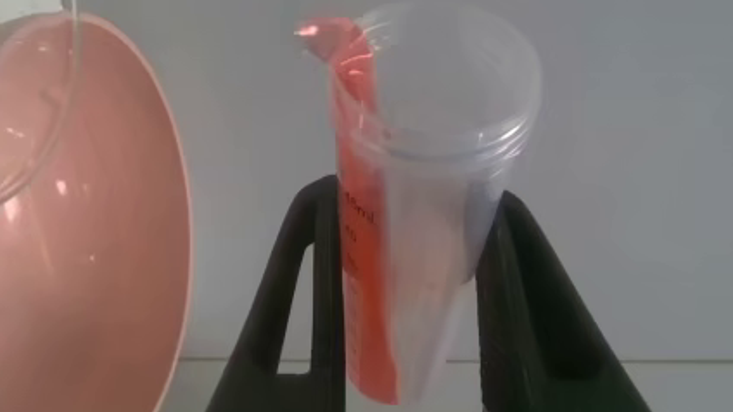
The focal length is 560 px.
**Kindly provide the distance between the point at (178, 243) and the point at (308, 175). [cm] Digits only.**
10

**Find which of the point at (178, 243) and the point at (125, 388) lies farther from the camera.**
point at (178, 243)

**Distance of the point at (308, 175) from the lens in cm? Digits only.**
33

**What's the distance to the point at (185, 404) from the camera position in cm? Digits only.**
42

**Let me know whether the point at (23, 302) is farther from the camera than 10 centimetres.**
yes

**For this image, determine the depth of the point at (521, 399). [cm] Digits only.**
8

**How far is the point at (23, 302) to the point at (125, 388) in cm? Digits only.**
5

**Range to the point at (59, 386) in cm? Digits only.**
21

